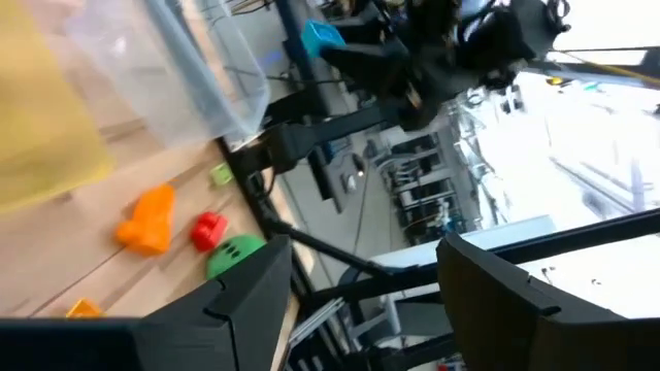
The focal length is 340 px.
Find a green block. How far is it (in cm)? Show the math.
Pixel: (241, 245)
Endpoints: (207, 267), (257, 237)
Size in pixels = √((257 - 207)² + (267 - 237)²) = 58 px
Physical size ≈ 8.8 cm
Distance = focal length × physical size / size in pixels = 340 × 8.8 / 58 = 51.6 cm
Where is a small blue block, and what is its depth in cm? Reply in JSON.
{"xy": [322, 35], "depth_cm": 31.8}
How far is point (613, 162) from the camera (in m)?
3.427
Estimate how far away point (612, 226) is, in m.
0.617
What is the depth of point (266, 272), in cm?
7.8
